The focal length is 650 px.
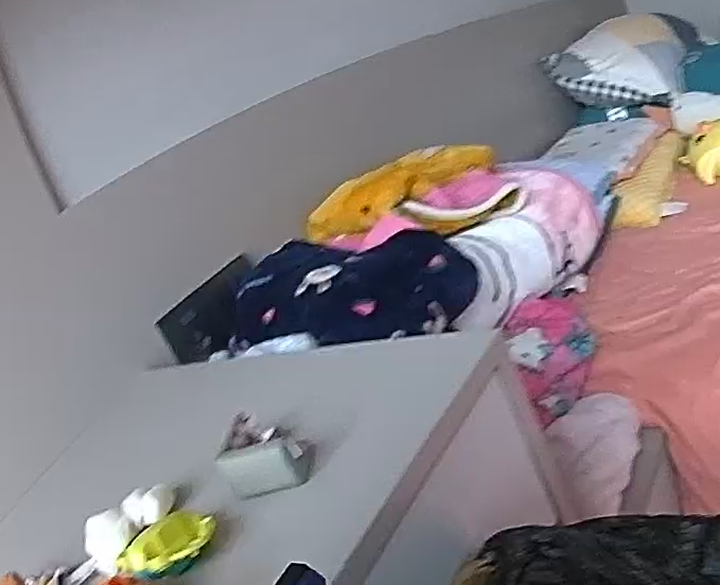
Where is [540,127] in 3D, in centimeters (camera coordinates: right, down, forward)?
(45.8, -45.0, 166.3)

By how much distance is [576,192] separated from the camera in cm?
104.4

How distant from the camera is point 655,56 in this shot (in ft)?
5.38

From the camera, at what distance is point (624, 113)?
1701mm

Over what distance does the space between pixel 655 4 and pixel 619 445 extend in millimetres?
2412

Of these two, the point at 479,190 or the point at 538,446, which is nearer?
the point at 538,446

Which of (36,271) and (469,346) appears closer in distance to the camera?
(469,346)

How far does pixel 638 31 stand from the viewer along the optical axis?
1.73 metres

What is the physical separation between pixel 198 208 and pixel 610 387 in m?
0.59

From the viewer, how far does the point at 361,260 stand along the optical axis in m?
0.72

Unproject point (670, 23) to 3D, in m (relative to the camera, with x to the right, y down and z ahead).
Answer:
(0.901, -0.888, 1.764)

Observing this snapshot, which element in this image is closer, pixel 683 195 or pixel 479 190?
pixel 479 190

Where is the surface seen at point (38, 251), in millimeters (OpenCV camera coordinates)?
(-371, -59, 678)

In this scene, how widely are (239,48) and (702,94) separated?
3.790 ft

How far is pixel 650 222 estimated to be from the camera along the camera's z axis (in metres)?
1.17

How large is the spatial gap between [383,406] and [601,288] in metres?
0.70

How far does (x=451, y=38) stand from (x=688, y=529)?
126.2 cm

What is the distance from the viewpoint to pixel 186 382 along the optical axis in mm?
650

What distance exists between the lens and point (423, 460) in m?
0.36

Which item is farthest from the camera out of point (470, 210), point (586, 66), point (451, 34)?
point (586, 66)

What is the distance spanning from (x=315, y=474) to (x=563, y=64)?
1.63 m

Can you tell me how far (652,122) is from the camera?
4.986 feet

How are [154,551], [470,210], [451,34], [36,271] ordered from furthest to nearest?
[451,34] → [470,210] → [36,271] → [154,551]
